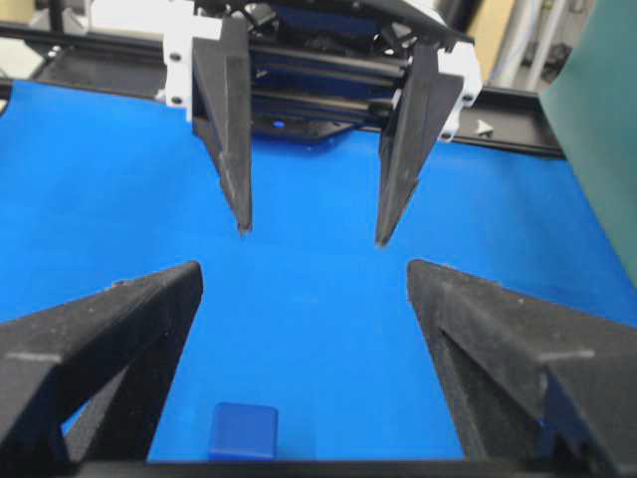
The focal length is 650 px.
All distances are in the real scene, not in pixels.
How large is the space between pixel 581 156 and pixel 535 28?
1.794 m

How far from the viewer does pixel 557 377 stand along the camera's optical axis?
3.51 inches

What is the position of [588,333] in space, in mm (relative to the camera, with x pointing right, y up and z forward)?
(42, -13, 99)

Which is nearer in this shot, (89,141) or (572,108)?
(89,141)

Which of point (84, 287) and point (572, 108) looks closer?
point (84, 287)

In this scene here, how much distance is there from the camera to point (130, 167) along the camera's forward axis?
0.658 metres

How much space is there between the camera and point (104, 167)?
65.0cm

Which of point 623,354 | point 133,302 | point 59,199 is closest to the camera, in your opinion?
point 623,354

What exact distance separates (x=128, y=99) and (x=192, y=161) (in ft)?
0.457

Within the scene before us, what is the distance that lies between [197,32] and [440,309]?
17.2 centimetres

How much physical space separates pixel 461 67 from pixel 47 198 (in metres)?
0.447

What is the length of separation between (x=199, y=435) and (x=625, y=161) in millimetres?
536

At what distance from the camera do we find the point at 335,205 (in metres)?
0.665

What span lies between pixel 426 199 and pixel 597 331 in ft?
1.975

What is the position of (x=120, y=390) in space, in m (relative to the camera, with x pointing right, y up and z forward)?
(-0.037, -0.028, 0.124)

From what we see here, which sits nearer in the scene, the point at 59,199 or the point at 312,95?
the point at 312,95

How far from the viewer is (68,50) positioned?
835 mm

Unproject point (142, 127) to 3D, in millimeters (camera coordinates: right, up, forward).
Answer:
(-190, 132, 717)

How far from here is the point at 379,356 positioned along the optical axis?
52.0 centimetres

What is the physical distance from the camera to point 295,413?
1.519 ft

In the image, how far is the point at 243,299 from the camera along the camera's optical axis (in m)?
0.543

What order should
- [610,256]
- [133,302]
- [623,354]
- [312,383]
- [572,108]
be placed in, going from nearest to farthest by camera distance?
[623,354] < [133,302] < [312,383] < [610,256] < [572,108]

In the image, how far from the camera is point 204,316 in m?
0.520
